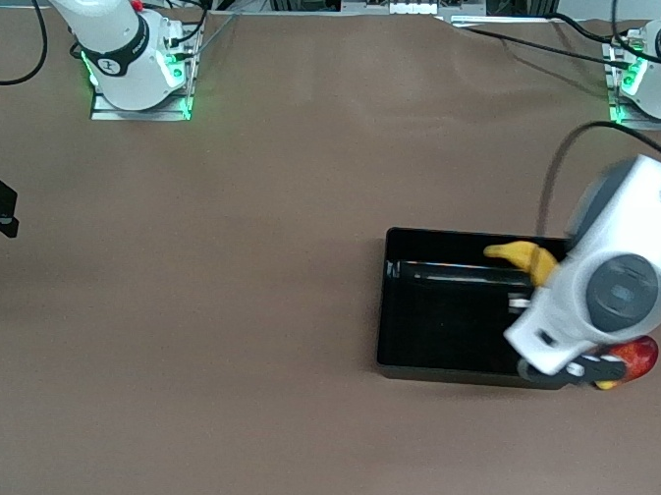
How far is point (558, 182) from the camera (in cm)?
121.1
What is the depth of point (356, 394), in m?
1.082
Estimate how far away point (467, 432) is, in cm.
106.2
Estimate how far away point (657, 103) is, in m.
1.231
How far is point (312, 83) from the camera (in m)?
1.271
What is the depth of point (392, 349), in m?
1.103
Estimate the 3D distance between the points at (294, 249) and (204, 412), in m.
0.329
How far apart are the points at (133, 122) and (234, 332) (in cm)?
49.3
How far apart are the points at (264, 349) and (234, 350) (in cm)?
5.2
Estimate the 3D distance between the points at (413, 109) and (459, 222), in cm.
25.8
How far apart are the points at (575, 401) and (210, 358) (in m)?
0.625
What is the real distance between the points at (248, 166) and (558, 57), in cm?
66.2
